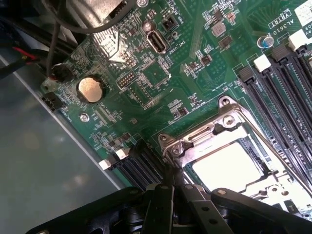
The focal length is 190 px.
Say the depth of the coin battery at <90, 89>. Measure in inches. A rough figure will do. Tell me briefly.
6 inches.
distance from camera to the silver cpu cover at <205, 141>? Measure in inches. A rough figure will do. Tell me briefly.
Roughly 6 inches.
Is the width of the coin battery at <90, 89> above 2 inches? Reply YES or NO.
NO
